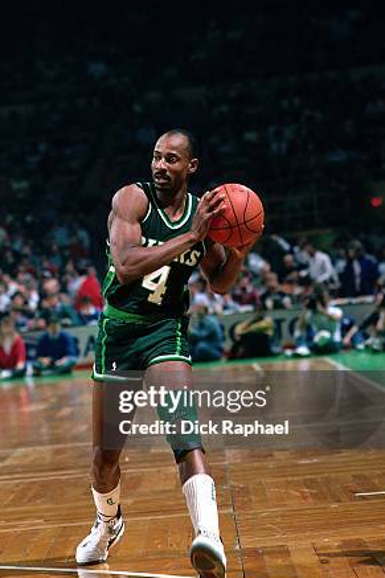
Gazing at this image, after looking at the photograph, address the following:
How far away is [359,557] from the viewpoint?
5.13 meters

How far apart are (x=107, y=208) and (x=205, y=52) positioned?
6737 mm

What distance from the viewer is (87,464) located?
884cm

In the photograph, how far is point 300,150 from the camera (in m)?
29.1

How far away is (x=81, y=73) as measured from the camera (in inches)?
1312

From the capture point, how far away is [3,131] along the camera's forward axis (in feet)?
102

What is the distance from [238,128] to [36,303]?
36.1 feet

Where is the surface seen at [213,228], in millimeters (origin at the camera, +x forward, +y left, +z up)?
(5016, -90, 260)

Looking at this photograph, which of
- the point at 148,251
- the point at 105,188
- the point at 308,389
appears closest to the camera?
the point at 148,251

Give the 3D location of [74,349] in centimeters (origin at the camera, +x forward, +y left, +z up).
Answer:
(1872, 188, -97)

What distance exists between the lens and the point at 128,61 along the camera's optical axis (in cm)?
3317

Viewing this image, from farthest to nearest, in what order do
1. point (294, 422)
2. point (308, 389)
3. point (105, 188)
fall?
1. point (105, 188)
2. point (308, 389)
3. point (294, 422)

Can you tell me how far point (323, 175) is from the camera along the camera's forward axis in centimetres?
2814

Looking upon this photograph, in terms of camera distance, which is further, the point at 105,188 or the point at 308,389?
the point at 105,188

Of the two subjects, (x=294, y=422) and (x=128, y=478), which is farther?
(x=294, y=422)

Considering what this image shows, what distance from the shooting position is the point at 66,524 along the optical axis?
21.3ft

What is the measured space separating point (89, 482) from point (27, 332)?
11743 mm

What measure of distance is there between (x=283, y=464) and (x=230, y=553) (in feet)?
9.25

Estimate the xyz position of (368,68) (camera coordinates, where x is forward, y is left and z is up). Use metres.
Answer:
(30.83, -4.61, 5.79)

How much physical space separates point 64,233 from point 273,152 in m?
5.96

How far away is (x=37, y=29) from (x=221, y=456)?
90.3 feet

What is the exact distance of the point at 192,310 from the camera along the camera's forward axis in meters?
18.7

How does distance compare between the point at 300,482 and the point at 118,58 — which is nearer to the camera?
the point at 300,482
